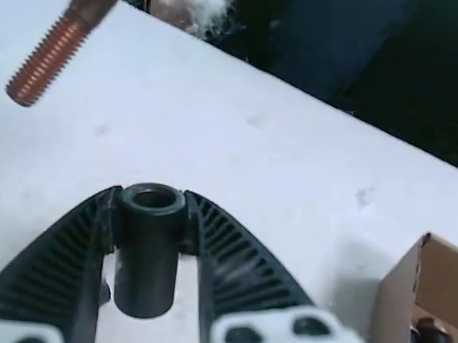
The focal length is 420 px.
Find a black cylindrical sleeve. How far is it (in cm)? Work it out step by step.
Location: (148, 263)
Edge pixels: (144, 317), (155, 184)
Span in the image = √((155 − 144)² + (317 − 184)²) = 133 px
True span ≈ 4.3 cm
Depth = focal length × true span ÷ span in the image = 420 × 4.3 ÷ 133 = 13.6 cm
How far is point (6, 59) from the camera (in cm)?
39.0
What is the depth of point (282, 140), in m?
0.39
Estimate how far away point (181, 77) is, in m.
0.44
